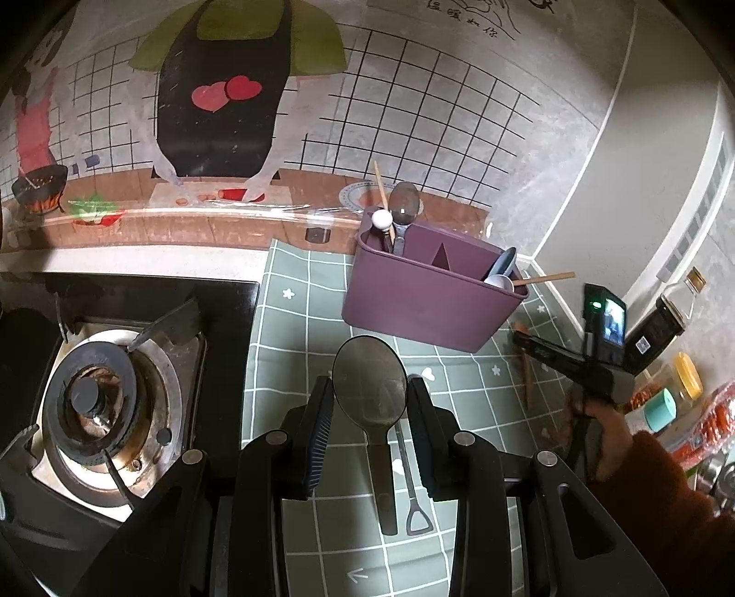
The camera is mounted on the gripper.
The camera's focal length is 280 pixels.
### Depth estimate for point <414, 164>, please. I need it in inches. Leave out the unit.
12.8

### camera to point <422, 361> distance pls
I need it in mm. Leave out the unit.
307

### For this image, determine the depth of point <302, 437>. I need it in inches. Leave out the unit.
3.1

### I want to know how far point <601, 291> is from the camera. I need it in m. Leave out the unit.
0.215

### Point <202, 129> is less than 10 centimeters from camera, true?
No

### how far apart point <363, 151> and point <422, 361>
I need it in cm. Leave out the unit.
25.8

